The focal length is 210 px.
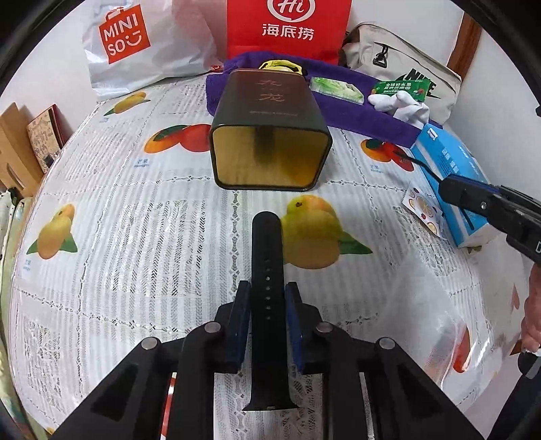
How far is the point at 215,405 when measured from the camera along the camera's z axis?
0.296ft

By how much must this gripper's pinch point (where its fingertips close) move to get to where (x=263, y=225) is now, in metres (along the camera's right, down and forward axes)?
(-0.002, -0.041, 0.015)

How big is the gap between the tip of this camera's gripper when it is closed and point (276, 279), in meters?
0.010

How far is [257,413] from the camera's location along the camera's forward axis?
9.0 centimetres

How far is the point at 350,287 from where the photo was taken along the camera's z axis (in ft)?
0.434

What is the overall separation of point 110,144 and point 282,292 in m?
0.256

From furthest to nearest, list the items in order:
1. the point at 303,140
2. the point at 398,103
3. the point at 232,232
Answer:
the point at 398,103 → the point at 232,232 → the point at 303,140

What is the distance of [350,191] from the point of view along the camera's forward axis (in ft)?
0.574

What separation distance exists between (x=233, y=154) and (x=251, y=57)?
0.999 feet

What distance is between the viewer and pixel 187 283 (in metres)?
0.124

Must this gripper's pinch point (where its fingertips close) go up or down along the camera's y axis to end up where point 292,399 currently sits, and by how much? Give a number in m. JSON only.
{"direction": "down", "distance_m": 0.063}

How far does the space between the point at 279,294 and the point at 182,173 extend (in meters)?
0.130

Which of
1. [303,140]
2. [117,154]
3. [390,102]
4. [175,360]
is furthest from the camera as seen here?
[390,102]

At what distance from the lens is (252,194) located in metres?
0.163

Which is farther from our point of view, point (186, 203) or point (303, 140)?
point (186, 203)

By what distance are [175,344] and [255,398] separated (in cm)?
5.8

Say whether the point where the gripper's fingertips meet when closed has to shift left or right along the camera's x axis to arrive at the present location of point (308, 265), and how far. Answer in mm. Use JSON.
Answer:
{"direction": "right", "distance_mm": 28}

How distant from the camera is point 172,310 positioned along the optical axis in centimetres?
11.5

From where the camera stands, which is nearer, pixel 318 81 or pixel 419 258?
pixel 419 258

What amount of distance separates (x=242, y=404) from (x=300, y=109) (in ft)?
0.633

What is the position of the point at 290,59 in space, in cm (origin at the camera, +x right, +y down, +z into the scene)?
(4.5, -33.5, 28.8)

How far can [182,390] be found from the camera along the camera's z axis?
0.045 m

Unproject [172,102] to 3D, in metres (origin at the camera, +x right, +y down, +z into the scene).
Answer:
(-0.134, -0.188, 0.228)

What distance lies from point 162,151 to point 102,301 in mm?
151

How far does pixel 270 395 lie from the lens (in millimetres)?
91

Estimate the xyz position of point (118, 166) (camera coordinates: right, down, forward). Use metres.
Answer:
(-0.155, -0.072, 0.167)
